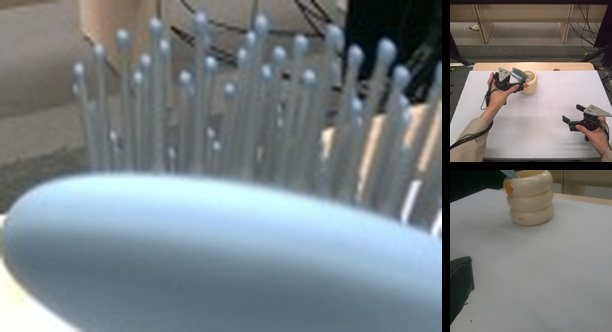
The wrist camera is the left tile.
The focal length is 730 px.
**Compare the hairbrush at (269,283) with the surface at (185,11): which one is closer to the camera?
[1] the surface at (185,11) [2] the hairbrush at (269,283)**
[2]

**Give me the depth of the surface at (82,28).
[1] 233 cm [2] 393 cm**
[1]

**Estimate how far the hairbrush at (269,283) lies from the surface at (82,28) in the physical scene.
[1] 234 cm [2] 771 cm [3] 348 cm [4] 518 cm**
[1]

